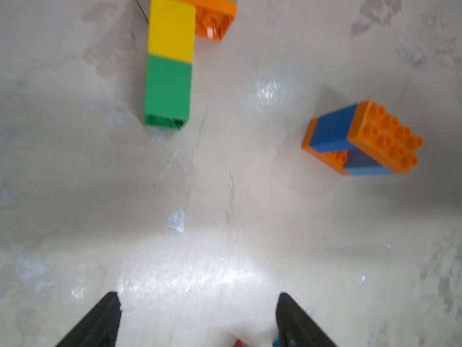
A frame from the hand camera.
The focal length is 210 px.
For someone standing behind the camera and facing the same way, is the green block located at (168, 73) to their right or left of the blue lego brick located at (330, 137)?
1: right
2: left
2
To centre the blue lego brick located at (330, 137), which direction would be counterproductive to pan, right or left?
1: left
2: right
1
